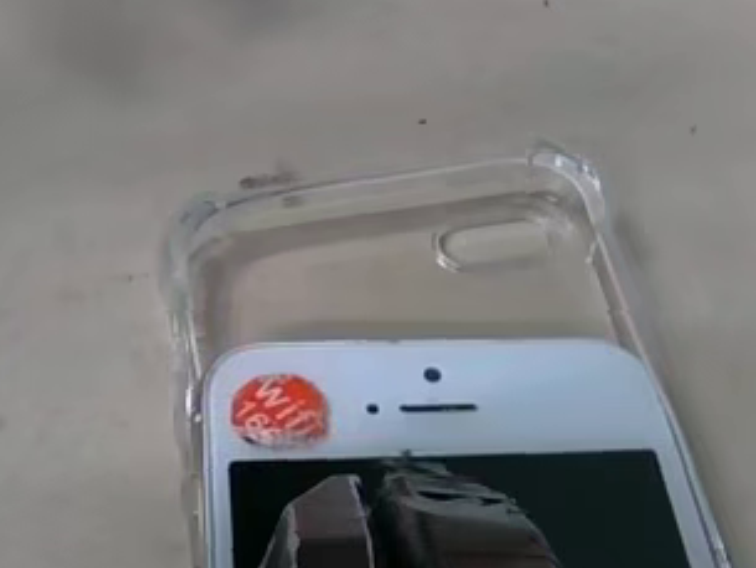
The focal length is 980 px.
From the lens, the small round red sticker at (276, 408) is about 0.12 metres away.
